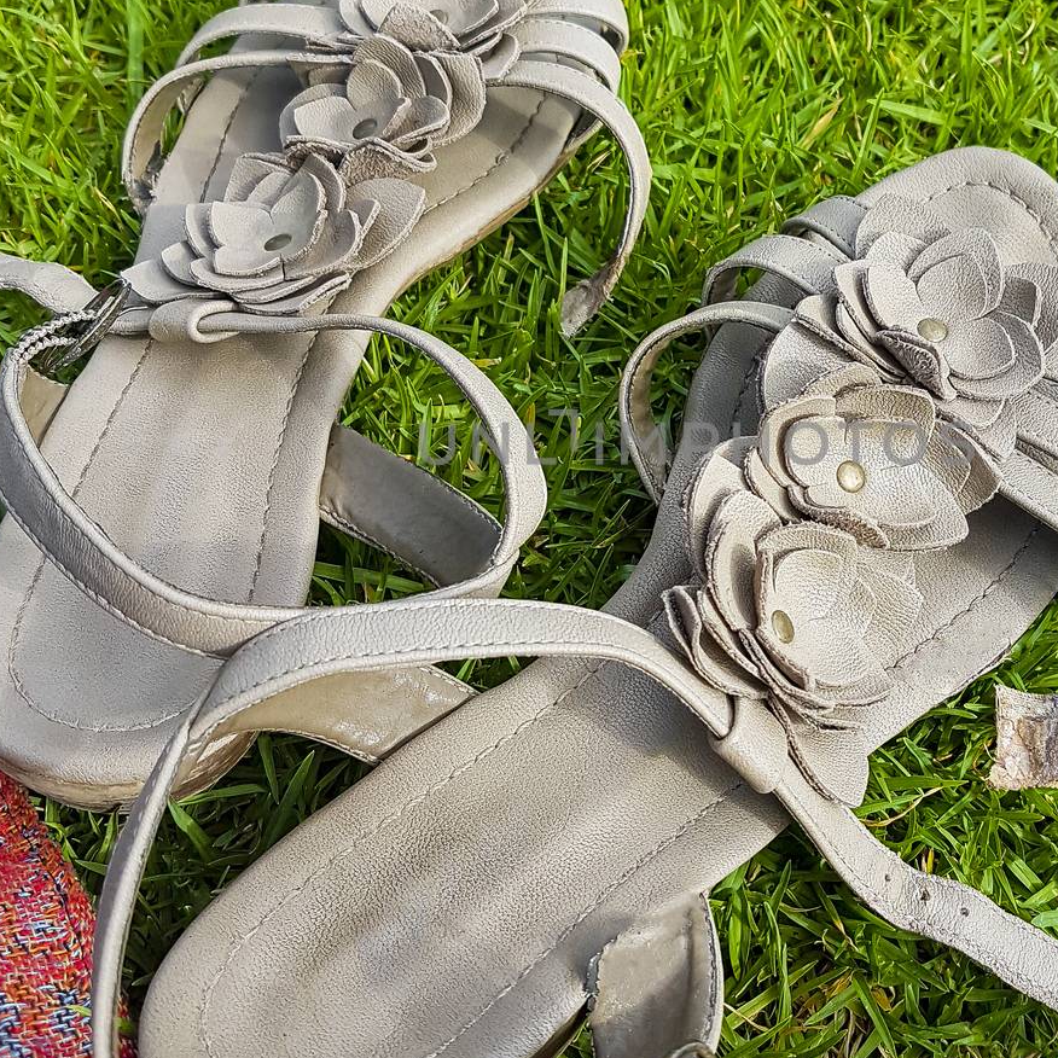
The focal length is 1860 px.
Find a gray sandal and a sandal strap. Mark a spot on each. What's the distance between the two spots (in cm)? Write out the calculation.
Gray sandal: at (666, 722), depth: about 36.1 cm
Sandal strap: at (156, 592), depth: about 31.8 cm
Difference in the image plane: about 9.1 cm
Depth difference = 36.1 - 31.8 = 4.3 cm
Straight-line distance = sqrt(difference in the image plane^2 + depth difference^2) = sqrt(9.1^2 + 4.3^2) = 10.1 cm
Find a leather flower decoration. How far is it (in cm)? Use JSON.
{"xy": [939, 318], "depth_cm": 37.6}
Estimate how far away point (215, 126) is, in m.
0.437
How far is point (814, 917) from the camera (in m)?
0.377
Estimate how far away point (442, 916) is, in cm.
34.2
